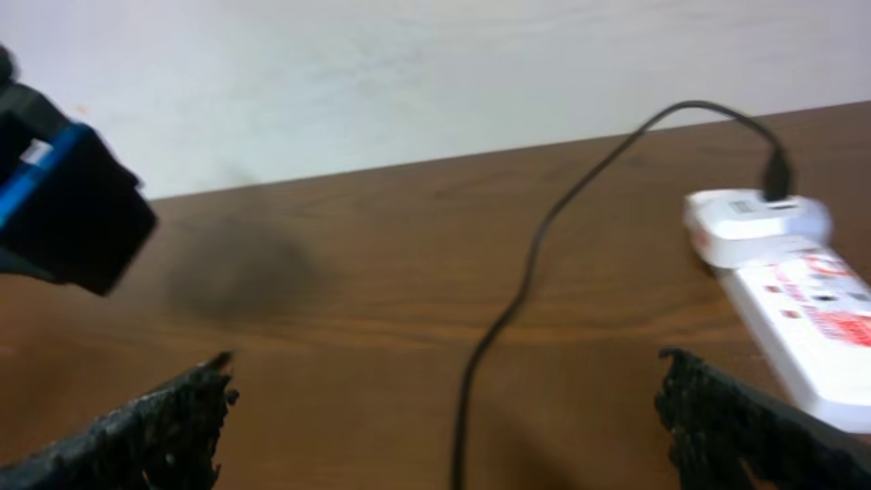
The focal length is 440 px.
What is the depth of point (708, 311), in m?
0.296
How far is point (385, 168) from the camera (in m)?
0.636
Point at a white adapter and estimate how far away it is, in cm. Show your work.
Position in the image: (799, 294)
Endpoints: (752, 331), (849, 268)
Size in the image = √((849 - 752)² + (331 - 268)²) = 116 px
Real size ≈ 7.4 cm
Depth = focal length · real size / size in the image = 440 · 7.4 / 116 = 28.1 cm
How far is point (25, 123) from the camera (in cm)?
27.5
